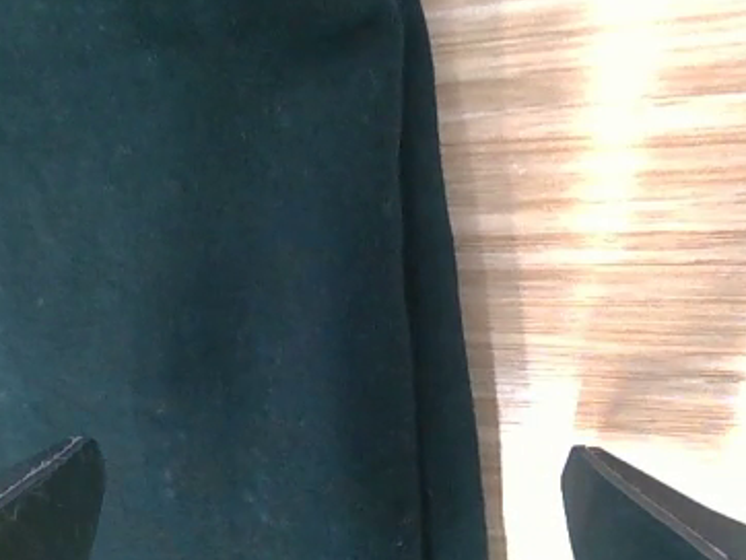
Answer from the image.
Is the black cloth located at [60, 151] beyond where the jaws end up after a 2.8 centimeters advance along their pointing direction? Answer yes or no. yes
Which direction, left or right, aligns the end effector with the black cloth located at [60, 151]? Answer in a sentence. For alignment with the black cloth located at [60, 151], the direction of travel is left.
